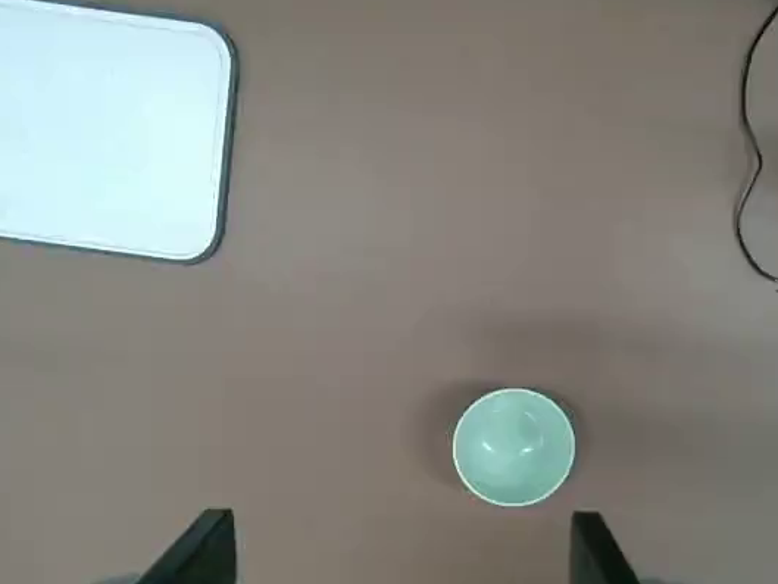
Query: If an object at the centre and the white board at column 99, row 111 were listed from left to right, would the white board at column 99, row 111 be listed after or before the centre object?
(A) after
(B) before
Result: (B)
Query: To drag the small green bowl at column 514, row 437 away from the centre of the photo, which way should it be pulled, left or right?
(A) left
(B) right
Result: (B)
